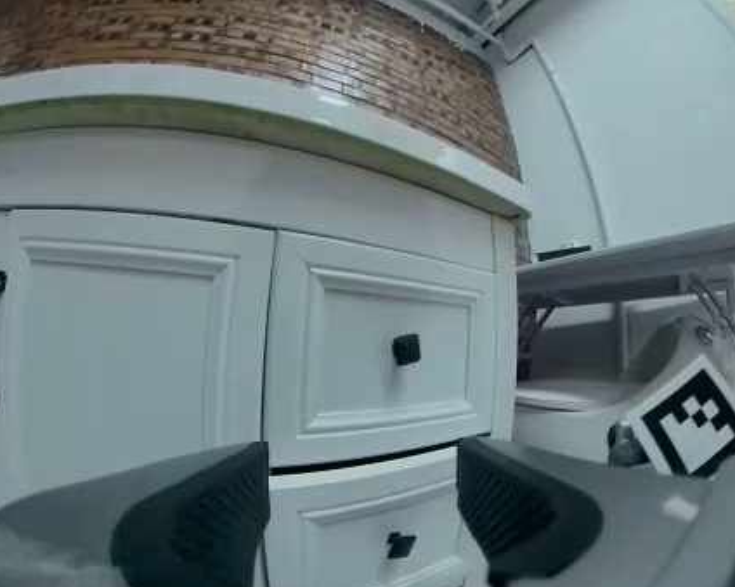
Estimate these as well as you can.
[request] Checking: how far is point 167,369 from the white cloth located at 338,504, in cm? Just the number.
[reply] no white cloth in view
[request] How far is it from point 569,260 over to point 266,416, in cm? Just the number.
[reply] 62.6
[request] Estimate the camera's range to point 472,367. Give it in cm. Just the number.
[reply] 31.7
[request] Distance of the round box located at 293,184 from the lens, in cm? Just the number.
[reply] round box not visible
